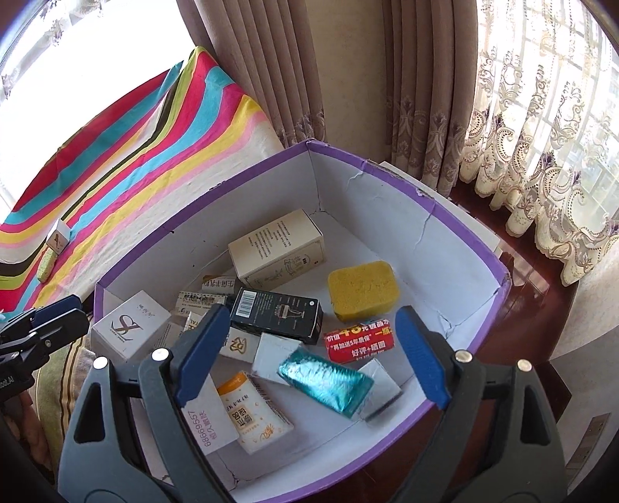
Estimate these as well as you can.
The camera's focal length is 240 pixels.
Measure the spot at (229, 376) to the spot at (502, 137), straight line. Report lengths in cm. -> About 95.5 centimeters apart.
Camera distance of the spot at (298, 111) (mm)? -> Looks like 600 millimeters.
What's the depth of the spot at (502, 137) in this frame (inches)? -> Roughly 22.2 inches from the viewpoint.
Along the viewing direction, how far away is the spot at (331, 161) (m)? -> About 0.243 meters from the camera.
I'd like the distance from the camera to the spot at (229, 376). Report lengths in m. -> Roughly 0.207 meters.
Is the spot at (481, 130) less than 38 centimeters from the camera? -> No
